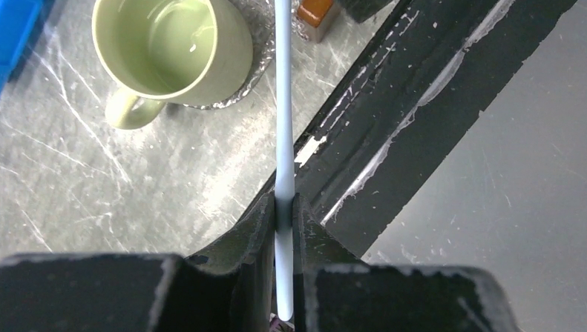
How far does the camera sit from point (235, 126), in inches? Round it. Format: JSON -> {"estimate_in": 13}
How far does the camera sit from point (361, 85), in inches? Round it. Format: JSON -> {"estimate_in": 12}
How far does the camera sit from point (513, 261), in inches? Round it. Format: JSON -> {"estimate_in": 13}
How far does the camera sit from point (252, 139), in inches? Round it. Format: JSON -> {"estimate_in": 13}
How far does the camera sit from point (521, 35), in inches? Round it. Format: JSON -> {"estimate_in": 11}
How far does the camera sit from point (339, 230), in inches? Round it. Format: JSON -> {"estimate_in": 13}
